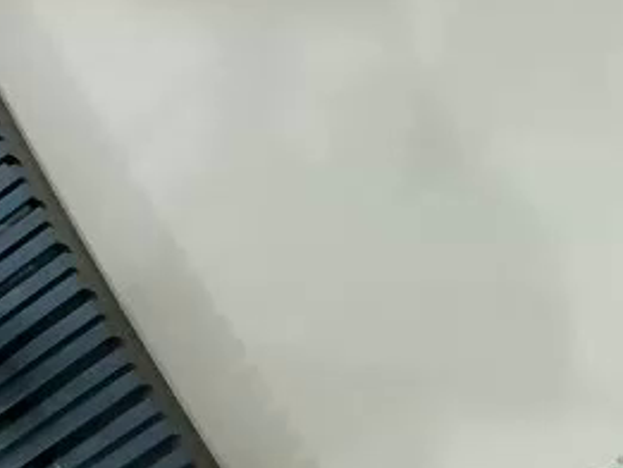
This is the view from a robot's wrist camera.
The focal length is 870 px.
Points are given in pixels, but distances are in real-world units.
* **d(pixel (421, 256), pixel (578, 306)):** 5 centimetres
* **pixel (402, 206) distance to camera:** 25 centimetres
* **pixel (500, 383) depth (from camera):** 24 centimetres
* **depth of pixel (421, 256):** 25 centimetres
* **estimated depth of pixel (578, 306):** 24 centimetres
